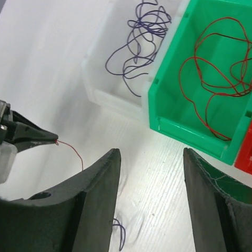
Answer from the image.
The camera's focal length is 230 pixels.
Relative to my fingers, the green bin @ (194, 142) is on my right.
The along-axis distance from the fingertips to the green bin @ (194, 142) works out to 84mm.
